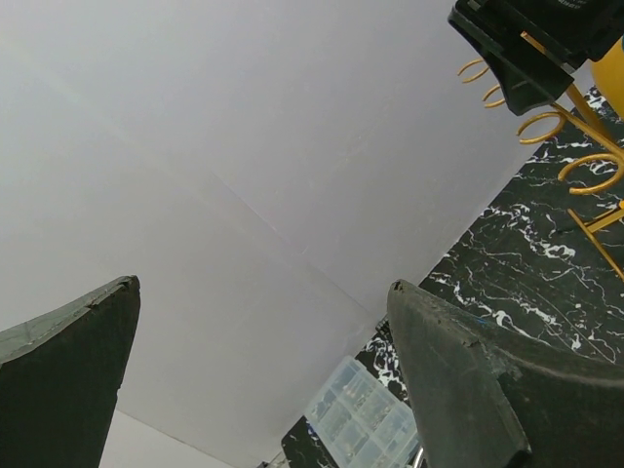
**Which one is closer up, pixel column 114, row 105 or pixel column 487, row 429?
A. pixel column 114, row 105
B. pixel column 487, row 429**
B. pixel column 487, row 429

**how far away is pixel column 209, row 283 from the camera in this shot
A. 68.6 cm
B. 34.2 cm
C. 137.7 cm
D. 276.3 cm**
A. 68.6 cm

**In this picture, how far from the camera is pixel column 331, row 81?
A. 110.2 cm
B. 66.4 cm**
B. 66.4 cm

